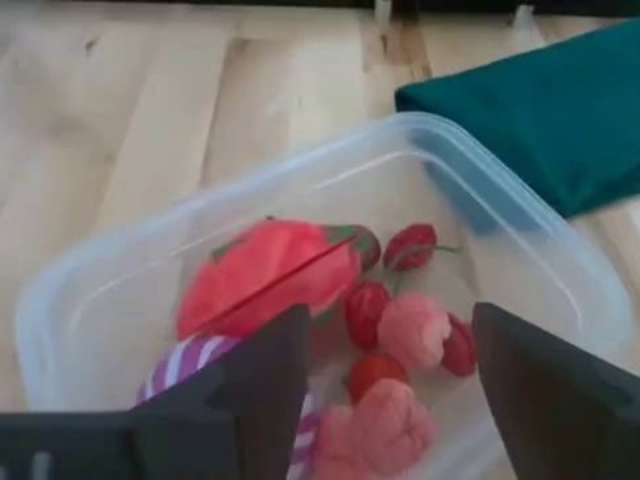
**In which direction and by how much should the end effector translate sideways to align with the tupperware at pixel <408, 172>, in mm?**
I'd say 18 mm right.

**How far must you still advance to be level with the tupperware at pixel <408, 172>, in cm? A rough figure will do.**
Around 14 cm to go.

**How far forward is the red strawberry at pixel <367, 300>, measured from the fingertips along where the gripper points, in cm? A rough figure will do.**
About 5 cm, forward only.

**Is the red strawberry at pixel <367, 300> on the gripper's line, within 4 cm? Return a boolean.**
True

